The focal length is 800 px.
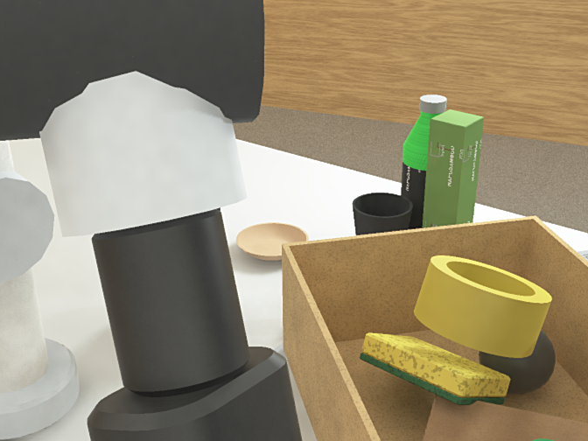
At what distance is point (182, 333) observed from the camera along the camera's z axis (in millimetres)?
250

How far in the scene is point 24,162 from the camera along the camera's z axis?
1274 mm

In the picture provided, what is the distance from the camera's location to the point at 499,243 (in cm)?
81.1

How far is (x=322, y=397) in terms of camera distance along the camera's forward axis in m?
0.654

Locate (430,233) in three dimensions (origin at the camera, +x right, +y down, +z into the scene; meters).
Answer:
(0.133, 0.012, 0.788)

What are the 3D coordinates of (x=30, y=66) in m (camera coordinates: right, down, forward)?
(-0.075, -0.044, 0.225)

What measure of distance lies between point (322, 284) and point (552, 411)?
0.237 m

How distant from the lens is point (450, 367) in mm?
656

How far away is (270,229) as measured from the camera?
3.376 feet

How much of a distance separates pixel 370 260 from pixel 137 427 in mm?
560

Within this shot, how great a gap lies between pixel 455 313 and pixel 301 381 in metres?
0.169

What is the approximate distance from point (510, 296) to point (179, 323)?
0.442 m

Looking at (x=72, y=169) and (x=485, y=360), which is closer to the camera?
(x=72, y=169)

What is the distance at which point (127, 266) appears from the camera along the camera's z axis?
0.814ft

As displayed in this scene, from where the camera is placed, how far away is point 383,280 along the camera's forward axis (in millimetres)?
799
